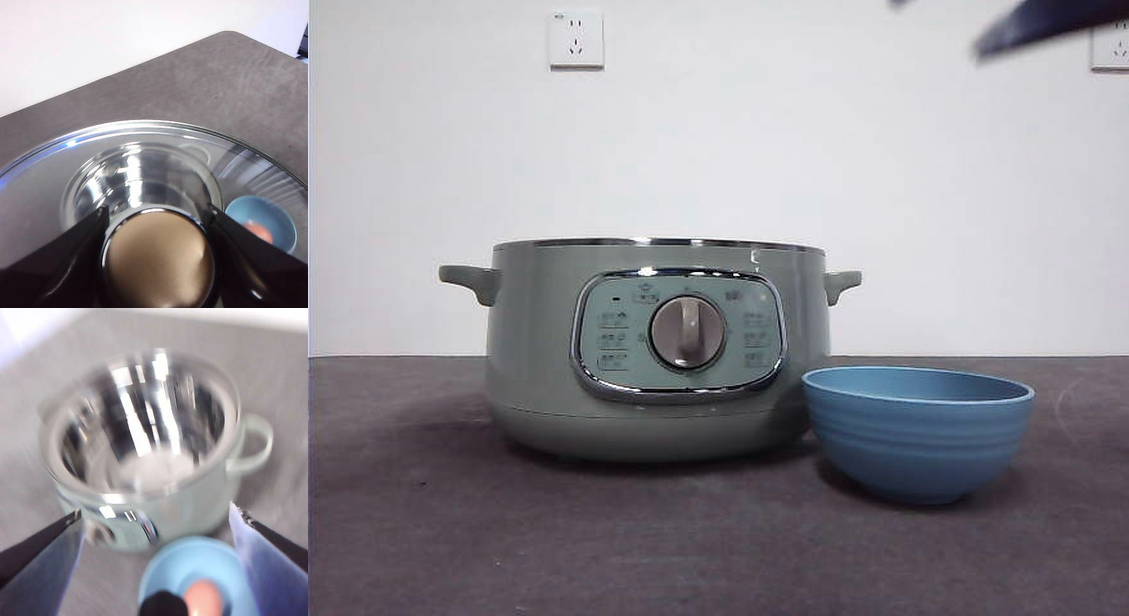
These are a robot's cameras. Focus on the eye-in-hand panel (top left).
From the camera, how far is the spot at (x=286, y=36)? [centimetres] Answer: approx. 147.9 centimetres
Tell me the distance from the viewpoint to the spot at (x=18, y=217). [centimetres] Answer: approx. 53.7 centimetres
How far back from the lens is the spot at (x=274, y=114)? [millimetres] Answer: approx. 772 millimetres
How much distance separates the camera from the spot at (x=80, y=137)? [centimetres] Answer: approx. 25.3 centimetres
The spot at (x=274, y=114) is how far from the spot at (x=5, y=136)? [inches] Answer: approx. 27.4 inches
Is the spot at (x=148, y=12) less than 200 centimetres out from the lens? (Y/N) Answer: Y
